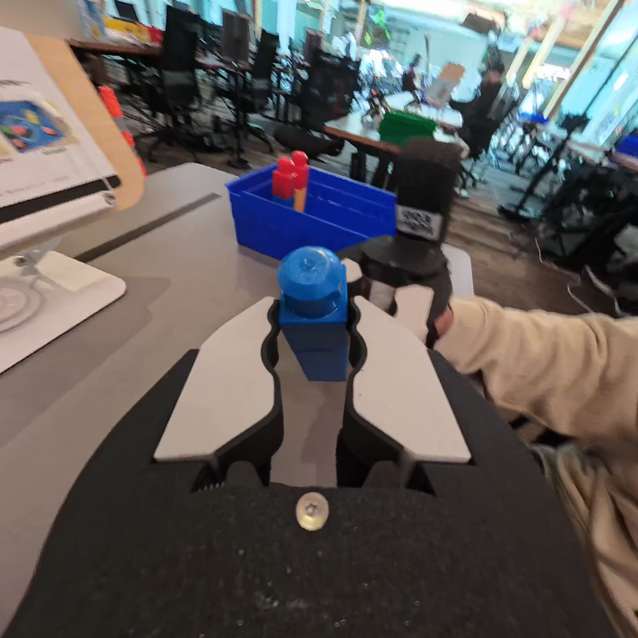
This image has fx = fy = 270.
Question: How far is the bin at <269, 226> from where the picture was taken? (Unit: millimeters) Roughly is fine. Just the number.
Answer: 445

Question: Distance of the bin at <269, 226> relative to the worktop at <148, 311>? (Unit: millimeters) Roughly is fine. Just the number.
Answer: 218

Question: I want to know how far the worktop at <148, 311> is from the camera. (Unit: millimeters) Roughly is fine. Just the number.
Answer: 353

